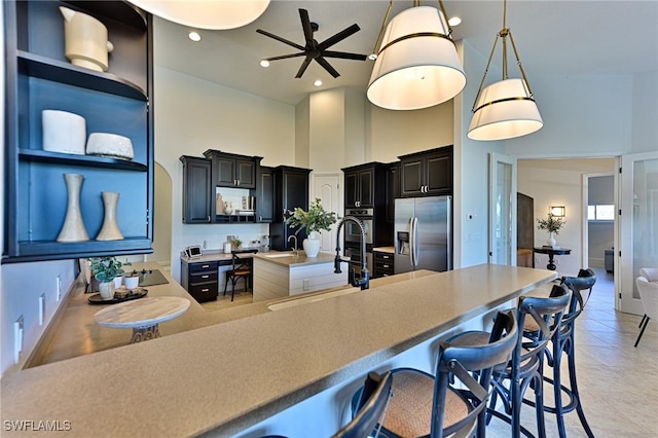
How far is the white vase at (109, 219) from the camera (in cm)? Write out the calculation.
Endpoints: (109, 191), (109, 241)
True size ≈ 15.6 cm
Apparent size = 241 - 191 = 50 px
Focal length ≈ 280 px
Distance from the camera = focal length · true size / apparent size = 280 · 15.6 / 50 = 87.4 cm
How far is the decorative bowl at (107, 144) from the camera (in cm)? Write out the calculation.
Endpoints: (86, 143), (134, 150)
True size ≈ 14.2 cm
Apparent size = √((134 - 86)² + (150 - 143)²) = 49 px
Distance from the camera = focal length · true size / apparent size = 280 · 14.2 / 49 = 81.1 cm
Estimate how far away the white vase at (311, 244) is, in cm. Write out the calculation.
Endpoints: (311, 231), (311, 258)
True size ≈ 34.6 cm
Apparent size = 258 - 231 = 27 px
Distance from the camera = focal length · true size / apparent size = 280 · 34.6 / 27 = 358.8 cm
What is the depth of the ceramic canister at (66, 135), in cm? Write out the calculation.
Endpoints: (64, 111), (64, 153)
True size ≈ 11.6 cm
Apparent size = 153 - 111 = 42 px
Distance from the camera = focal length · true size / apparent size = 280 · 11.6 / 42 = 77.3 cm
